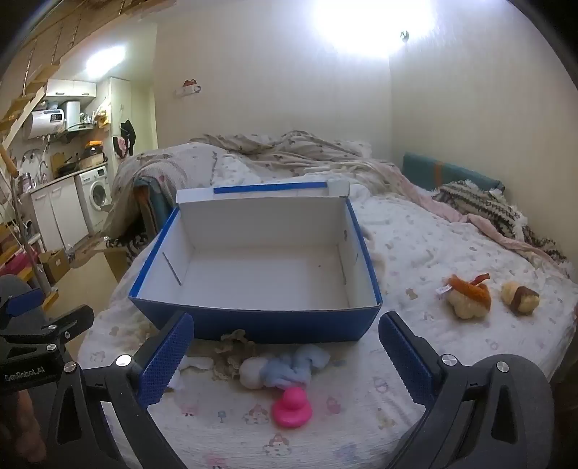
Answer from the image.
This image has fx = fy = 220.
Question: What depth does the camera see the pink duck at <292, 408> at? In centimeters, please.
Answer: Close to 20.1 centimeters.

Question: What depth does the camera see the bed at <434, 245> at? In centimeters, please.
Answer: Close to 55.1 centimeters.

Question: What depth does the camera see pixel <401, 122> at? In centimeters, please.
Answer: Close to 145.6 centimeters.

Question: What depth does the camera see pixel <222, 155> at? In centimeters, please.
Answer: Close to 125.6 centimeters.

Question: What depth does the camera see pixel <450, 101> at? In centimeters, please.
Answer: Close to 85.6 centimeters.

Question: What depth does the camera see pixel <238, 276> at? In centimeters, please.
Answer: Close to 42.2 centimeters.

